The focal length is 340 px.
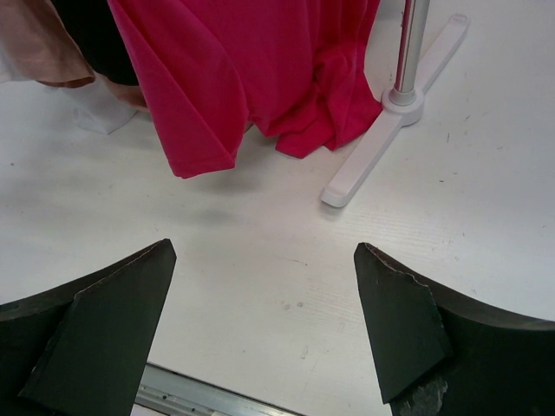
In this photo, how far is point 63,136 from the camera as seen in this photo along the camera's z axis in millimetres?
563

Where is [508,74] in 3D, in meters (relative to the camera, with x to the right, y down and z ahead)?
(0.330, -0.199, 0.480)

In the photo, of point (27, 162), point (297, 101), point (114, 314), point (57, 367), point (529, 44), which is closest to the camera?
point (57, 367)

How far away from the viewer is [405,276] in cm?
10.4

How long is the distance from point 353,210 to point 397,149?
4.27 inches

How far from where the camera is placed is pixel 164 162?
50.7 centimetres

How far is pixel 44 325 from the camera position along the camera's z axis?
67 millimetres

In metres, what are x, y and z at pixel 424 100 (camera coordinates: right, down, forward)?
(0.210, -0.162, 0.482)

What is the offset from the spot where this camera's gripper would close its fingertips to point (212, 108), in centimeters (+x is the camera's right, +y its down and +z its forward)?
(-5.5, -11.5, 16.9)

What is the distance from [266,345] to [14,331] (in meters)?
0.34

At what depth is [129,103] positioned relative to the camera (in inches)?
18.54

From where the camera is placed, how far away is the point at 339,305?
0.38m

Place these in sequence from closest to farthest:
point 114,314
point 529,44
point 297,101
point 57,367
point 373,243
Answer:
point 57,367
point 114,314
point 373,243
point 297,101
point 529,44

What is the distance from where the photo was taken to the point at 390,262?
0.12 m

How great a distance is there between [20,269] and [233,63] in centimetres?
41.4

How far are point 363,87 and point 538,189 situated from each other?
249 mm

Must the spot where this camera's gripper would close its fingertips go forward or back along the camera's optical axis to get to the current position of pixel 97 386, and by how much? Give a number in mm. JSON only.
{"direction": "back", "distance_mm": 61}

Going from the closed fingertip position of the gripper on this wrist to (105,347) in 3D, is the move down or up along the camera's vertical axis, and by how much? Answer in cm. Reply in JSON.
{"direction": "down", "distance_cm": 2.0}

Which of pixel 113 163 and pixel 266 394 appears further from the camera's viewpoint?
pixel 113 163

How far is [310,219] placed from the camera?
433 mm

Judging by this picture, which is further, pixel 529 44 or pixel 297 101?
pixel 529 44

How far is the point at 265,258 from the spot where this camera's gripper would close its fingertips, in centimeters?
27.4

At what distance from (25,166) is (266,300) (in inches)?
18.10

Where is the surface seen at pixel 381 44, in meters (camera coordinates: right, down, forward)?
(0.167, -0.270, 0.540)

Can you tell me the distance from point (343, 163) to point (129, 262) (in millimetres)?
382

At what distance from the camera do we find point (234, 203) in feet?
1.51
